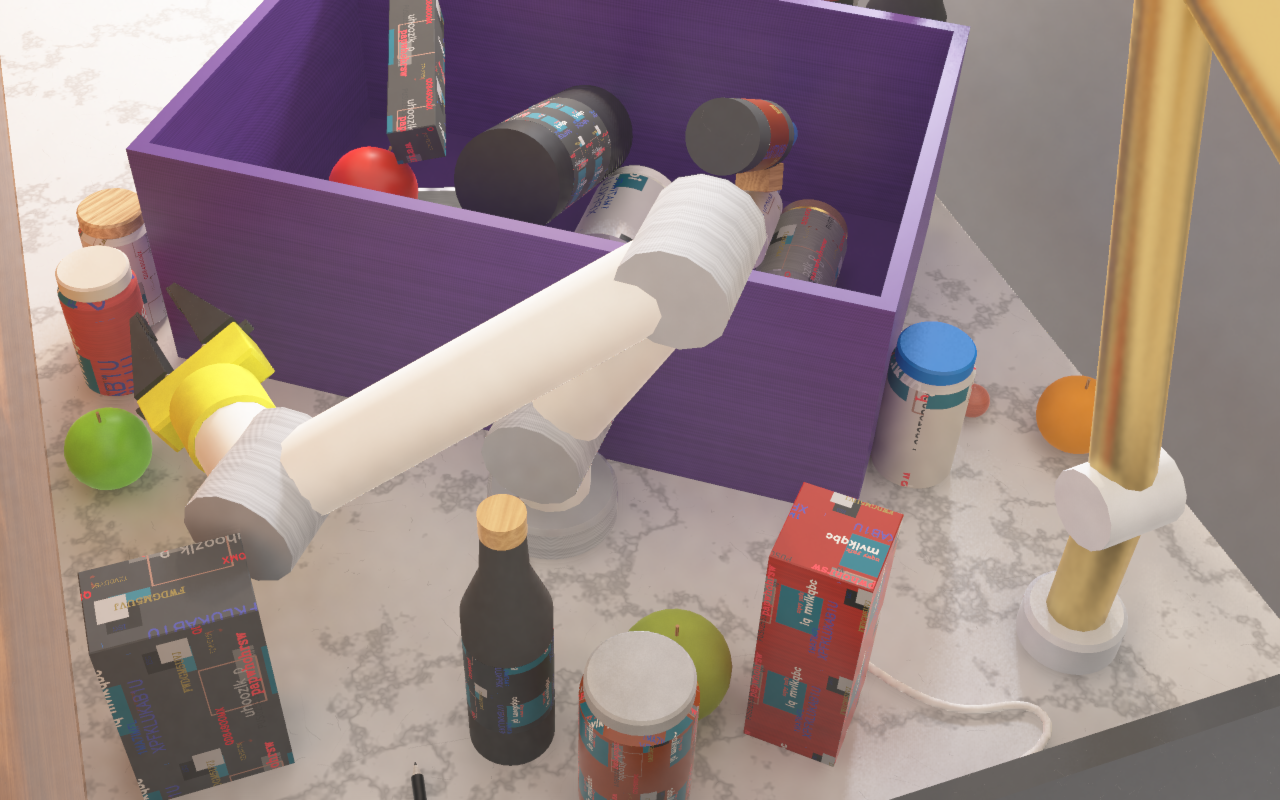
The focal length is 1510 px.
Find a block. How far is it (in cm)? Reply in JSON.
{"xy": [761, 179], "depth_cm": 132.2}
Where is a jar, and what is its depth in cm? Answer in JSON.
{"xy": [100, 315], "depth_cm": 121.0}
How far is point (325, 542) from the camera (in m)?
1.174
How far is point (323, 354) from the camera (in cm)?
125.9
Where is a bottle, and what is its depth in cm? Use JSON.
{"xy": [544, 156], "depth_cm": 117.5}
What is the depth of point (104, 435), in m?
1.167
